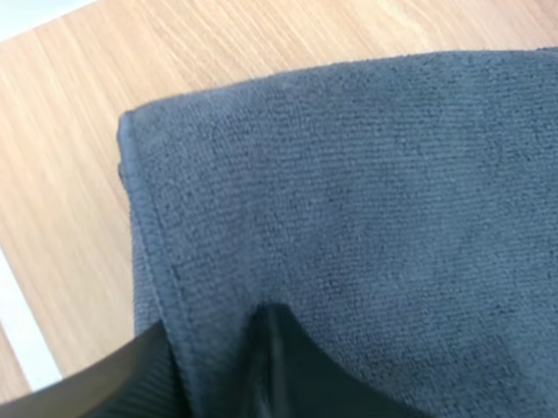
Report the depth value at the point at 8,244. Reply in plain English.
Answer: Depth: 162 millimeters.
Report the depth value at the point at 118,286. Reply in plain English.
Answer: Depth: 162 millimeters.
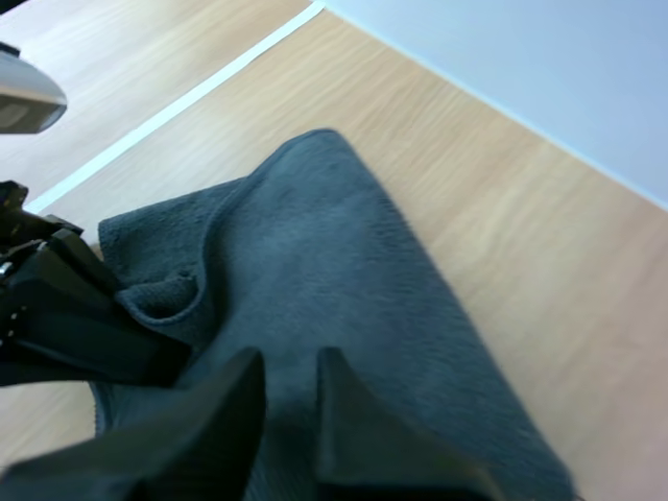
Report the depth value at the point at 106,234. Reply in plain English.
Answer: Depth: 210 millimeters.
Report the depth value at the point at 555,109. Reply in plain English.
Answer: Depth: 239 millimeters.
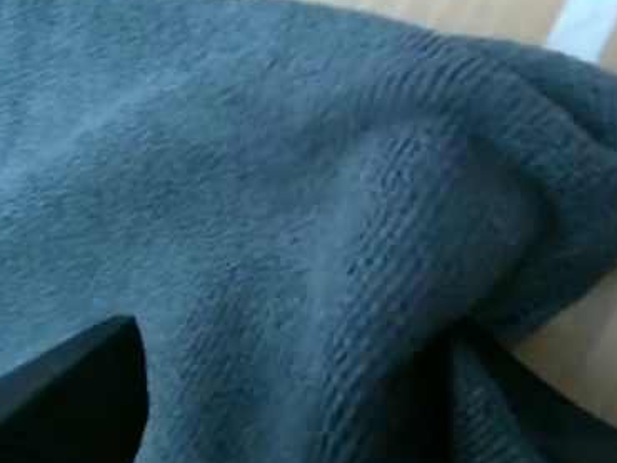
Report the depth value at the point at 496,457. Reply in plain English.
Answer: Depth: 84 millimeters.
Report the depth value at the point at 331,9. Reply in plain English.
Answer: Depth: 149 millimeters.
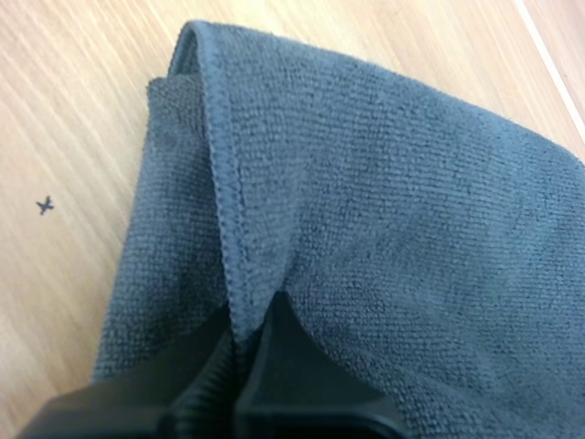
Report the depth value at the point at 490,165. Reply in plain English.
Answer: Depth: 147 millimeters.
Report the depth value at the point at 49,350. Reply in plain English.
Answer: Depth: 99 millimeters.
